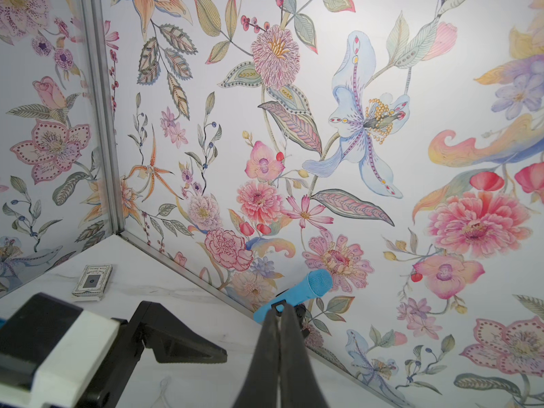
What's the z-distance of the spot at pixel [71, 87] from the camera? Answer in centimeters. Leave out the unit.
56.5
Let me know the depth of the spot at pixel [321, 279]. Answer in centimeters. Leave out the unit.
44.9
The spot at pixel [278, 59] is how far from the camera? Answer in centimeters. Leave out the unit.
40.6
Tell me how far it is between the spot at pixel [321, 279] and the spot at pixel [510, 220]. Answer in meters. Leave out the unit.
0.316
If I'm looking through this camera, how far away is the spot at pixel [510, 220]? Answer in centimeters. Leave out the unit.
35.4
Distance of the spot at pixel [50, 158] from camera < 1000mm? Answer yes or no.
yes
